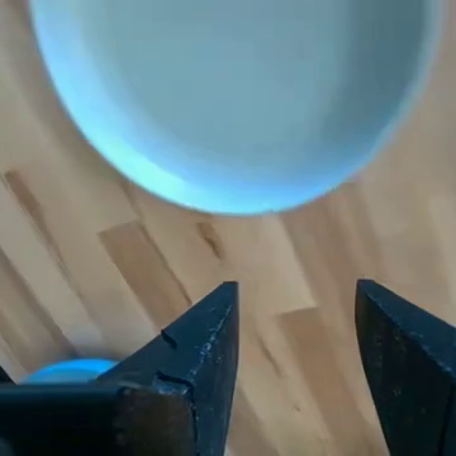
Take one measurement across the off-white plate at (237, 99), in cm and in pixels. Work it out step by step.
Actual size ~ 18.2 cm
Edge pixels: (66, 107), (408, 107)
Apparent size = 408 - 66 = 342 px
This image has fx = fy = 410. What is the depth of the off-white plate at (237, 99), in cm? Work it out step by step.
Distance = focal length * actual size / apparent size = 410 * 18.2 / 342 = 21.8 cm
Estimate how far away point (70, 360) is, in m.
0.367
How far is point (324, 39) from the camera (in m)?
0.211
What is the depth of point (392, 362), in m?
0.082
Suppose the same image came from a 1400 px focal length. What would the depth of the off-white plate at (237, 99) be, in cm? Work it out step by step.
Distance = focal length * actual size / apparent size = 1400 * 18.2 / 342 = 74.5 cm
